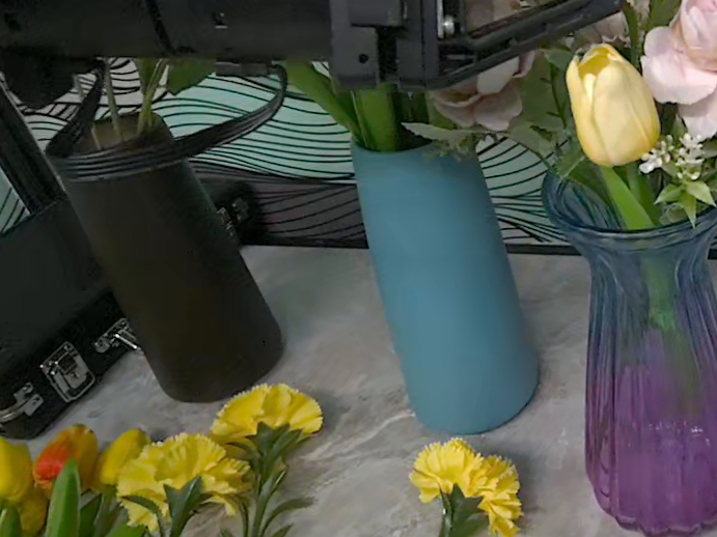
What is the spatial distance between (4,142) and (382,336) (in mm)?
543

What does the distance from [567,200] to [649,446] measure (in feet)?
0.480

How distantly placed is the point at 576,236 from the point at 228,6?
0.165 metres

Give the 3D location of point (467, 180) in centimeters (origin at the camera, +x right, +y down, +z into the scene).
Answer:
(7.0, -5.3, 45.0)

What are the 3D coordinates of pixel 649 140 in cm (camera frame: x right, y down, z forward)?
(10.5, -4.5, 24.1)

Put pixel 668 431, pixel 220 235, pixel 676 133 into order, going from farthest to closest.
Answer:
pixel 220 235
pixel 668 431
pixel 676 133

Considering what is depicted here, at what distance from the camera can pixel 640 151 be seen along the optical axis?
0.243 metres

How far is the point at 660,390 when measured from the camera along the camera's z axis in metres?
0.351

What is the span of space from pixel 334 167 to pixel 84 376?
0.933 ft

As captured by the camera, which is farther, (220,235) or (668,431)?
(220,235)

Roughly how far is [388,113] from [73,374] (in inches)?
16.36

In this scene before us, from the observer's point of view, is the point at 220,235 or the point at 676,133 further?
the point at 220,235

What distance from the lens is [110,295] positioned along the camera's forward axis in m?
0.736

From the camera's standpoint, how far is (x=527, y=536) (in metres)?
0.453

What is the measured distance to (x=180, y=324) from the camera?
2.085ft

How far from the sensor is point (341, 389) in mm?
624

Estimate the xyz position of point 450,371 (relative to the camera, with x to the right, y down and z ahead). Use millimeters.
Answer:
(67, 68, 506)

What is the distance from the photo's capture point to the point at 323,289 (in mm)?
748

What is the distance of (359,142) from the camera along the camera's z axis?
449 mm

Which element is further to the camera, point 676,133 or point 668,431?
point 668,431

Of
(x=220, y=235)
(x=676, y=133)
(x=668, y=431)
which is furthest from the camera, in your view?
(x=220, y=235)

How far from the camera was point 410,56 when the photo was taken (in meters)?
0.239

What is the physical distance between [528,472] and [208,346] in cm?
28.8
